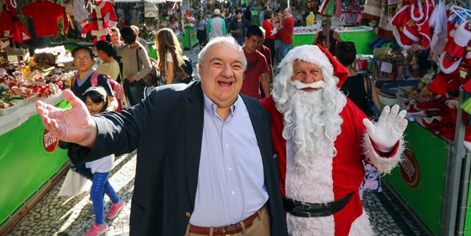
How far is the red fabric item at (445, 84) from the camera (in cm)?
329.1
